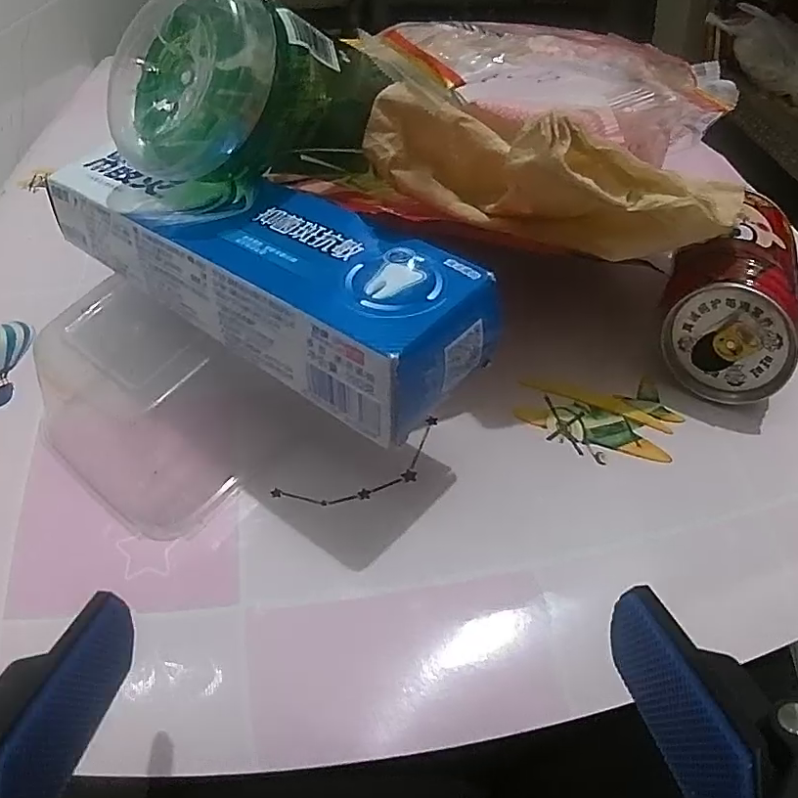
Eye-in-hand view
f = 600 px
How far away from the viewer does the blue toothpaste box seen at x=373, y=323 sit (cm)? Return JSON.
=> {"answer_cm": 15.0}
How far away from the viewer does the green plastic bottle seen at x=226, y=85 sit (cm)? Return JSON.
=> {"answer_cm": 15.7}
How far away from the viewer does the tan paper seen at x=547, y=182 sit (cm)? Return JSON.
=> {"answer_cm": 17.8}
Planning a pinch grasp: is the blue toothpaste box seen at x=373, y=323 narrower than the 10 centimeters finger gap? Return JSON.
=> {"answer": true}
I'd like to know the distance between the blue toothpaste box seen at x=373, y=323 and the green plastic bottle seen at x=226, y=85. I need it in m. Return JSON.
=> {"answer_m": 0.090}
